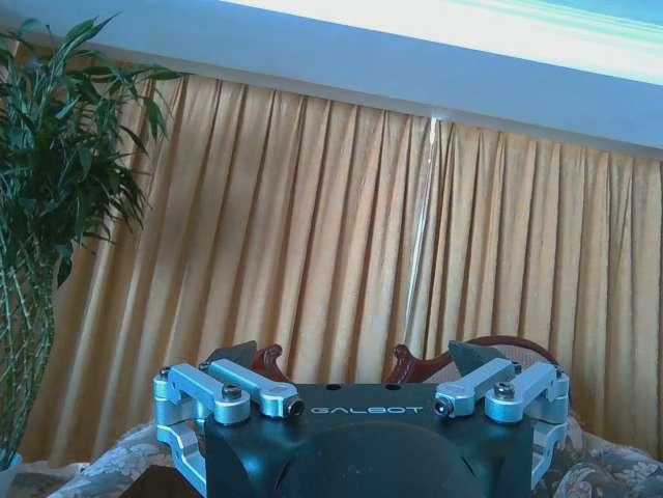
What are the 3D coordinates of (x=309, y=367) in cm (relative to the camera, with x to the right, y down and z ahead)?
(-13.1, 63.0, 227.6)

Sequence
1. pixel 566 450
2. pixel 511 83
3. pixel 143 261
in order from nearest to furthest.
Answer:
pixel 566 450, pixel 511 83, pixel 143 261

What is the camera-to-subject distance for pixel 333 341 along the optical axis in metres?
2.328

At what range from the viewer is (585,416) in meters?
2.366

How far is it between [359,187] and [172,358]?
145.4 centimetres

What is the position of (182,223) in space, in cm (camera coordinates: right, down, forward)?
(-85.9, -17.7, 233.9)

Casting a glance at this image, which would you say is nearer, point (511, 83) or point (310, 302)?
point (511, 83)

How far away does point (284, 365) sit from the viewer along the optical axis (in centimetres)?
223.5

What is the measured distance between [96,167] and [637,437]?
10.520ft

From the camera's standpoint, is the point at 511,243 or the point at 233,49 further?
the point at 511,243

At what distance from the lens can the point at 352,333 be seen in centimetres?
234.4

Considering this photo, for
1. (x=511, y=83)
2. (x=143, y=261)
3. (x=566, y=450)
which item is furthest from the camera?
(x=143, y=261)

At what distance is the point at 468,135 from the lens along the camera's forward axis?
259.7 centimetres

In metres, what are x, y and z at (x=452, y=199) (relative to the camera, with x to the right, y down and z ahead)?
(0.738, -0.338, 2.523)

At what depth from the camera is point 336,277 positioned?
2.368 m

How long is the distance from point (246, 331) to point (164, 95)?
58.06 inches

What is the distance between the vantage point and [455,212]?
2514 millimetres

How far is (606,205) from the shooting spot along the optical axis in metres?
2.613

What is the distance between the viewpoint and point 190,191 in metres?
2.366

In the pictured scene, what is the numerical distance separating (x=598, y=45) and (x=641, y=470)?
1.702 metres

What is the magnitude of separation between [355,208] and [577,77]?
1.258 m

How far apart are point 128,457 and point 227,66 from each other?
6.607ft

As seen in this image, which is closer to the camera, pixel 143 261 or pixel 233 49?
pixel 233 49
